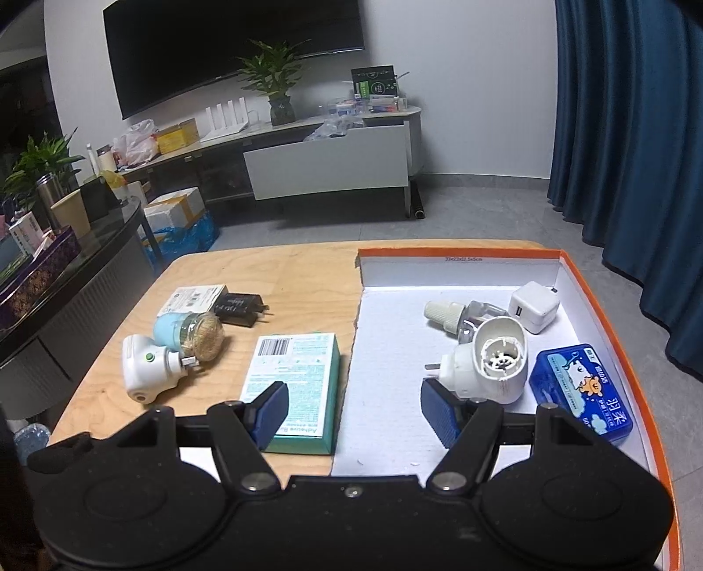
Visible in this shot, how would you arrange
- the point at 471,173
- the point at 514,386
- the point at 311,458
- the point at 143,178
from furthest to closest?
the point at 471,173 → the point at 143,178 → the point at 311,458 → the point at 514,386

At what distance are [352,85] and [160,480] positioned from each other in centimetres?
160.4

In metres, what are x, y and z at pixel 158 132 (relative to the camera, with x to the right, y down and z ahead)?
(-0.980, -0.885, 1.247)

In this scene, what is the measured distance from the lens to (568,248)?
1046 mm

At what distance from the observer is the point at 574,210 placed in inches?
44.97

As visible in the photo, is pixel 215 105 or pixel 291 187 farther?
pixel 215 105

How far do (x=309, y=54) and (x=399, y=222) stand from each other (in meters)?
0.858

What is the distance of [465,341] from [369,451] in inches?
4.73

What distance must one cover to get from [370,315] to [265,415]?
227mm

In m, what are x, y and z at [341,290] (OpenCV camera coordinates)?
(-0.014, -0.022, 0.362)

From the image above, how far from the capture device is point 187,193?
121.3 centimetres

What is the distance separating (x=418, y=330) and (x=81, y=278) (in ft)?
1.816

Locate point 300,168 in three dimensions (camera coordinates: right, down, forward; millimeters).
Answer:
(-193, -505, 1084)

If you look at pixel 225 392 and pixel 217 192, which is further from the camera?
pixel 217 192

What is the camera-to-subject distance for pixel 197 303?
338 millimetres

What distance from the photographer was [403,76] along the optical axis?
1.172 metres

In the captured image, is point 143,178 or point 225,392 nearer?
point 225,392

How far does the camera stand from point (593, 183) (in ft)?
3.072

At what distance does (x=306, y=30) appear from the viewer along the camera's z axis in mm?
1009

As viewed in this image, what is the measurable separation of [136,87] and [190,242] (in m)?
1.050

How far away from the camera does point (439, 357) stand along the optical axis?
27.4 cm

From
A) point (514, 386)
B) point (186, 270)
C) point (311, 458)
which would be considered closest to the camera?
point (514, 386)

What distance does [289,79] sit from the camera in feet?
3.646
